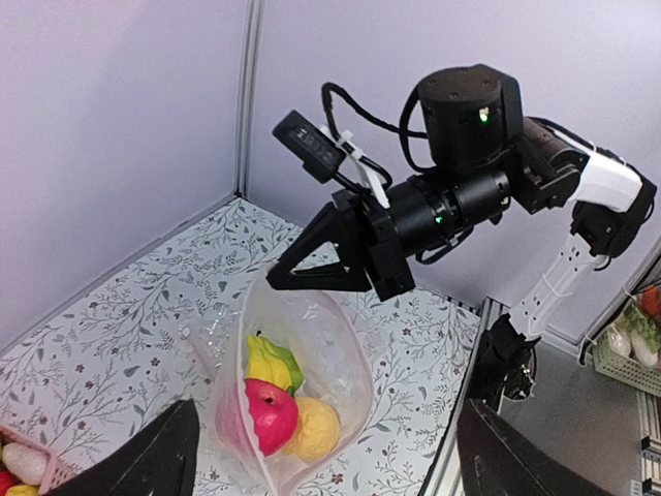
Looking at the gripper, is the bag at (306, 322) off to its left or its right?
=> Left
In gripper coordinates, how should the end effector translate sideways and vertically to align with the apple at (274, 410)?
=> Left: 4.8cm, down: 17.0cm
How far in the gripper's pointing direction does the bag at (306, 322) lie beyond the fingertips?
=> Roughly 18.3cm
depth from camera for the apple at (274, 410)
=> Roughly 28.7cm
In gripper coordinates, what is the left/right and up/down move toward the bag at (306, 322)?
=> Left: 1.9cm, down: 10.7cm
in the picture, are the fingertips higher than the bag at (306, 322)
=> No
